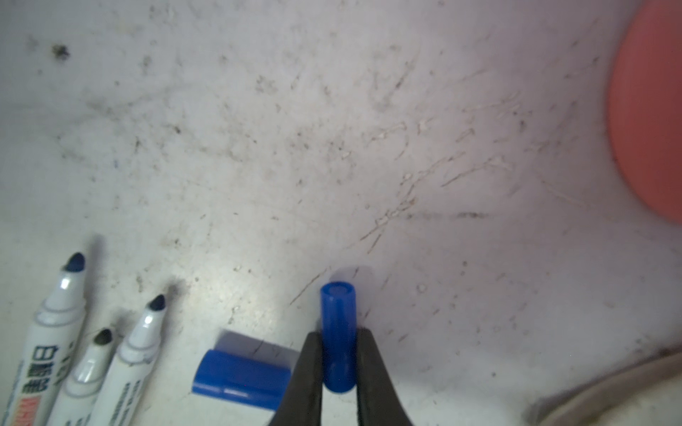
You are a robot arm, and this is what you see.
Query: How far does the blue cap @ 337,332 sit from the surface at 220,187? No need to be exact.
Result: ~7 centimetres
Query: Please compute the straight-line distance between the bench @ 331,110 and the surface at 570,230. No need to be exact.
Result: ~10 centimetres
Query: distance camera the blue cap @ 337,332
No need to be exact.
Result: ~8 centimetres
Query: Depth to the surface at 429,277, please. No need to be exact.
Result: ~9 centimetres
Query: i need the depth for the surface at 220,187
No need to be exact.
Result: ~9 centimetres
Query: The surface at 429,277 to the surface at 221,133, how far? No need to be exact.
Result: ~9 centimetres
